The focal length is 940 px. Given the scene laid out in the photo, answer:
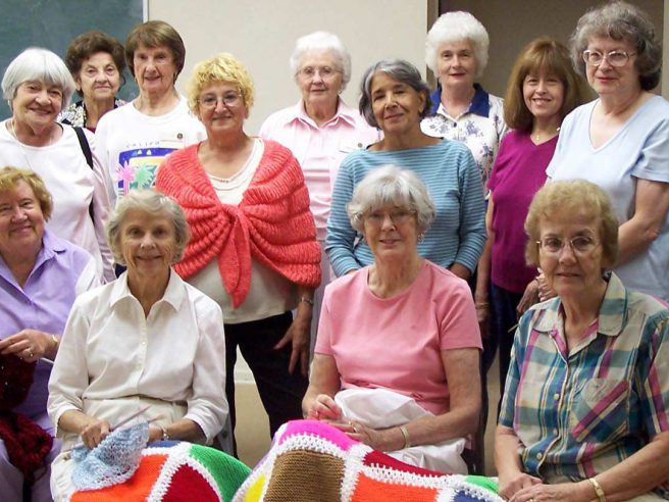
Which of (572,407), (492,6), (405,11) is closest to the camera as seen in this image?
(572,407)

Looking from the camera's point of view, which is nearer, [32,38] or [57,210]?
[57,210]

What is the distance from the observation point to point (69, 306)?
255cm

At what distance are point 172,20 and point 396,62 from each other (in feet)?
7.31

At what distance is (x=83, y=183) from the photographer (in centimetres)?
296

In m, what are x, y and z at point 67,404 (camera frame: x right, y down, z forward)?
(-0.63, 0.36, 2.26)

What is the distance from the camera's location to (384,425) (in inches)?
82.4

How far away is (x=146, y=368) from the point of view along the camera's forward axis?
89.3 inches

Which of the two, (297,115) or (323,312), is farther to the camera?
(297,115)

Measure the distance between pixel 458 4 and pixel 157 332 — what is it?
3.88m

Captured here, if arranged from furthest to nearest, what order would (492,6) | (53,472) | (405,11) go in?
(492,6), (405,11), (53,472)

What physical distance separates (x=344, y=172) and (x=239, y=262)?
15.0 inches

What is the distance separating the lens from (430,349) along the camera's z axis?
2.16 meters

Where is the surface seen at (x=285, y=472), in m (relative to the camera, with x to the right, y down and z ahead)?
(-0.10, 0.44, 1.88)

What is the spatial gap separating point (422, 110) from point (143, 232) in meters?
0.84

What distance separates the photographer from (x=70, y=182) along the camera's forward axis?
9.61ft

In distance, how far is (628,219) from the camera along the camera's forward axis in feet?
7.27

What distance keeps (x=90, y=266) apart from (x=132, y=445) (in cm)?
73

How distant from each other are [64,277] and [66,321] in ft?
0.64

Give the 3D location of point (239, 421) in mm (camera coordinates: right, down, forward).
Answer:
(-399, 718, 3972)

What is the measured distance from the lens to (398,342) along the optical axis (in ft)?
7.18

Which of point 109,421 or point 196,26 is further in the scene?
point 196,26

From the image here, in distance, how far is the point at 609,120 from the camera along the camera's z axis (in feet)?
7.54
